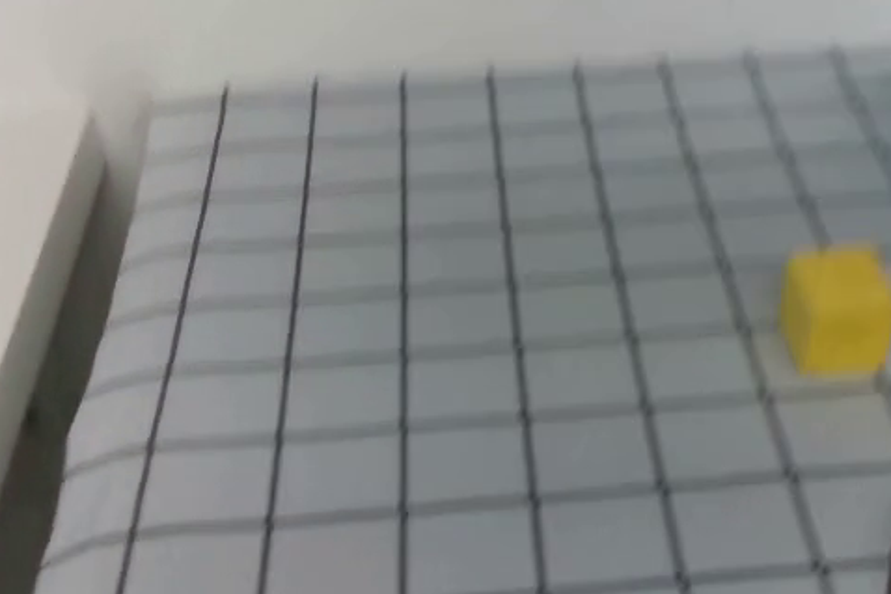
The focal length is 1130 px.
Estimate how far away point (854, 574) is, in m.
0.426
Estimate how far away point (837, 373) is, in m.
0.504
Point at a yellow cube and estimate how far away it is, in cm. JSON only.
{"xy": [837, 311], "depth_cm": 47.9}
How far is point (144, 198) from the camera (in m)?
0.622
